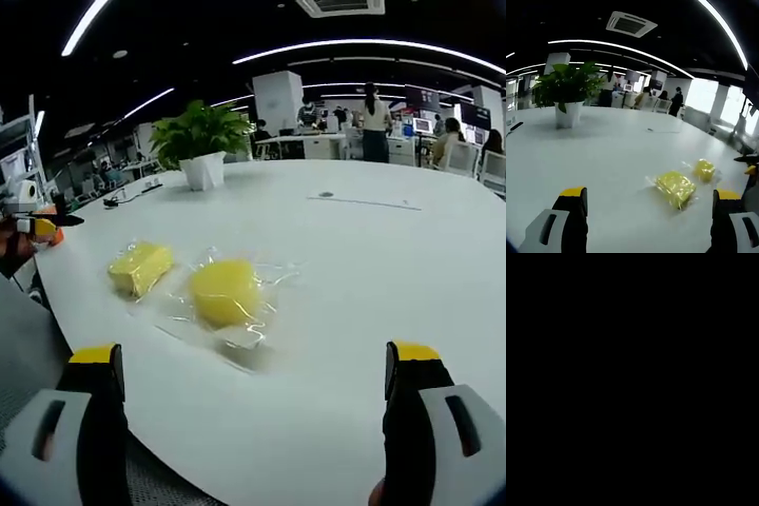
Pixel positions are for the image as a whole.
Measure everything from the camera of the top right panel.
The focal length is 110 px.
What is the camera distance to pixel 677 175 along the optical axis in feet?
0.823

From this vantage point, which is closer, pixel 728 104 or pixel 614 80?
pixel 614 80

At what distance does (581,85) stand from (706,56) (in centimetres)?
397.6

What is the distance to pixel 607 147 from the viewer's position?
0.401 metres

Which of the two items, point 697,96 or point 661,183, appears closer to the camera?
point 661,183

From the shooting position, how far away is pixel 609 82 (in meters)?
2.589

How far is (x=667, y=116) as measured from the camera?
124.5 centimetres

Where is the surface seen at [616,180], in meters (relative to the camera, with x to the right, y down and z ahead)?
(-0.046, 0.134, 0.257)

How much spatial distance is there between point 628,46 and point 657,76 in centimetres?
284.0

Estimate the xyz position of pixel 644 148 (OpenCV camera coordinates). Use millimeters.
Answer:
(50, 89, 446)

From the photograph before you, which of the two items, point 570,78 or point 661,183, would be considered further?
point 570,78

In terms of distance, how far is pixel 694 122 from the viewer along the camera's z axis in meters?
1.592

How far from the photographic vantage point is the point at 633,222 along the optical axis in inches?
5.98

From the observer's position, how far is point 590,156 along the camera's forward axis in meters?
0.327

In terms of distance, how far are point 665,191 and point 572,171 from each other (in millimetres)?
239

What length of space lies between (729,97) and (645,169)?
16.385 ft

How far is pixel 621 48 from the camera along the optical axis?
379.4 cm
